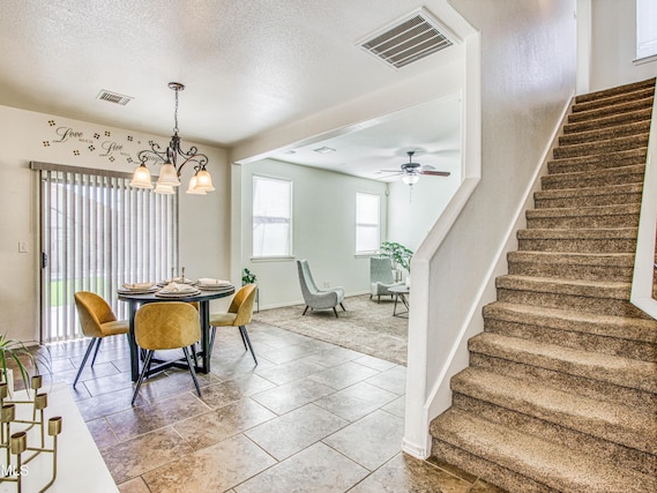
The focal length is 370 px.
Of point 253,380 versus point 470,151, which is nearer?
point 470,151

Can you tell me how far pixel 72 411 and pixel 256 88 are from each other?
121 inches

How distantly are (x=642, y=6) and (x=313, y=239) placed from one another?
19.9 ft

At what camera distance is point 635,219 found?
2665mm

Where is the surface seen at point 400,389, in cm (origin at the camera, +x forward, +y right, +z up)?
(306, 58, -118)

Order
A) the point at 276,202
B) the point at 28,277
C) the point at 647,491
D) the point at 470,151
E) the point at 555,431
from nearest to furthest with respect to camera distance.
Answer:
the point at 647,491, the point at 555,431, the point at 470,151, the point at 28,277, the point at 276,202

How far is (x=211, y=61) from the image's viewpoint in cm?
300

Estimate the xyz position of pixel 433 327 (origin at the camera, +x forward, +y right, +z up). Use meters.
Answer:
(2.12, 0.59, -0.46)

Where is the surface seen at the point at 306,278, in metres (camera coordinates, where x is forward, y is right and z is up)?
(6.03, -0.36, -0.53)

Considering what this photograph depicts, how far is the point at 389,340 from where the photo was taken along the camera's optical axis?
4.58m

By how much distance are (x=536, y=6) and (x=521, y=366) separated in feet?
11.1

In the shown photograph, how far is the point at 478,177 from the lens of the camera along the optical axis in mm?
2562

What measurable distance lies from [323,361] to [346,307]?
306cm

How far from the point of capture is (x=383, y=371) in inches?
137

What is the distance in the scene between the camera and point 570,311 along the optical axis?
240 centimetres

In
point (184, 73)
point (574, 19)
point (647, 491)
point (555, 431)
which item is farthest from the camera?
point (574, 19)

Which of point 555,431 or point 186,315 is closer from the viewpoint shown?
point 555,431

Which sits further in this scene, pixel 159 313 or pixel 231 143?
pixel 231 143

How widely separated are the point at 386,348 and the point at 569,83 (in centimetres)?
379

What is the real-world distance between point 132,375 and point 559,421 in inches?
124

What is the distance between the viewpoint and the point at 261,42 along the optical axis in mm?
2734

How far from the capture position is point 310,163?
6.85m

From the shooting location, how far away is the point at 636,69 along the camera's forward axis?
5.34 metres
